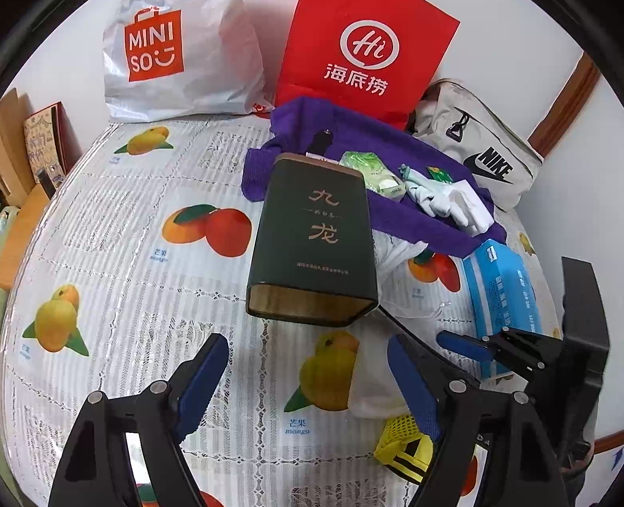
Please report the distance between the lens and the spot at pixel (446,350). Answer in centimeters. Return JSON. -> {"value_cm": 20.4}
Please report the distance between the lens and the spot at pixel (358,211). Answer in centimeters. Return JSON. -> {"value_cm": 17.4}
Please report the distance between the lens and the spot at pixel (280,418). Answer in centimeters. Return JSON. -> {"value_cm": 13.8}
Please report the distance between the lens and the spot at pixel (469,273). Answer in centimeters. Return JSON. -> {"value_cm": 26.3}
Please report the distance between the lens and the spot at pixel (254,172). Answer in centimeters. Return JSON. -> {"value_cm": 20.7}
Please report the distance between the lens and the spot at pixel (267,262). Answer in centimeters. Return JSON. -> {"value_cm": 13.4}
